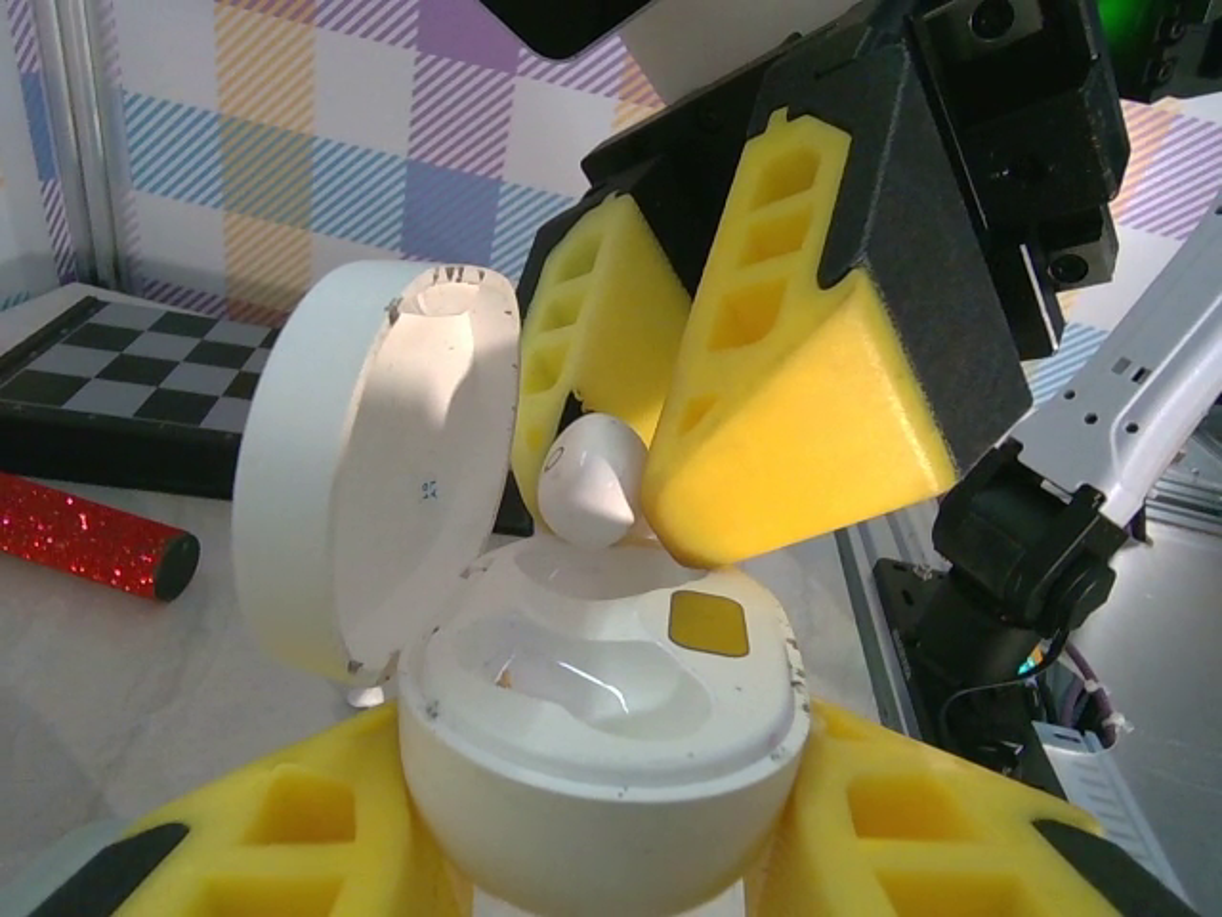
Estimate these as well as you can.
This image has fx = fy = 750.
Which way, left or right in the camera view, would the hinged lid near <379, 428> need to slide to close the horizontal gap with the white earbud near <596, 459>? Right
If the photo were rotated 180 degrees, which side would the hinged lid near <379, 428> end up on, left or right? Right
